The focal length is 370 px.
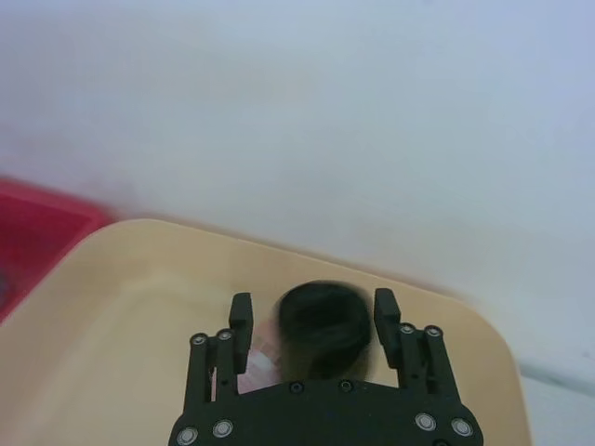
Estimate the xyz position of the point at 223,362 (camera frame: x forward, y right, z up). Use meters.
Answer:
(0.133, -0.028, -0.051)

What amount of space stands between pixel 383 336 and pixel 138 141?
0.241m

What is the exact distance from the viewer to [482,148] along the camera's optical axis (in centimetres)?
21.3

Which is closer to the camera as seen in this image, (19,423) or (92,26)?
(92,26)

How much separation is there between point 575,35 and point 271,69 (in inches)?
5.84

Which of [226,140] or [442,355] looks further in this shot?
[226,140]

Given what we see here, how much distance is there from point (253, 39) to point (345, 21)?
52 mm

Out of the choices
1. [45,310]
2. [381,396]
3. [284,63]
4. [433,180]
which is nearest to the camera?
[381,396]

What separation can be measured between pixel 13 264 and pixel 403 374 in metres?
0.370

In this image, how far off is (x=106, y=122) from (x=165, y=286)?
15.8cm

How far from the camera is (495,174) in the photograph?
0.223 metres

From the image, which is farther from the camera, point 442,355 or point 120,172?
point 120,172

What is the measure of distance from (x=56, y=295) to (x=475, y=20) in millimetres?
324

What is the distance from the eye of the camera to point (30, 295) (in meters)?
0.255

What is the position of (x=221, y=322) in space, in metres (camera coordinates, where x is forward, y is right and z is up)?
(0.337, -0.072, -0.092)

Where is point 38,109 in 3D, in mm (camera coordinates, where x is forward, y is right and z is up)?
(295, -213, 93)

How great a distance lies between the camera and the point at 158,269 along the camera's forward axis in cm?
35.5

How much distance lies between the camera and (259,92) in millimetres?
223

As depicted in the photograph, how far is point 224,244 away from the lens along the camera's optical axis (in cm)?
31.1

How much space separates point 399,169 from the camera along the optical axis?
0.772ft

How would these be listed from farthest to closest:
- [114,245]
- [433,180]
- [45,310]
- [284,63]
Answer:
[114,245] → [45,310] → [433,180] → [284,63]

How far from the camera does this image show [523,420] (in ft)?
0.823

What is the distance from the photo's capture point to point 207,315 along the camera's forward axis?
0.340 metres
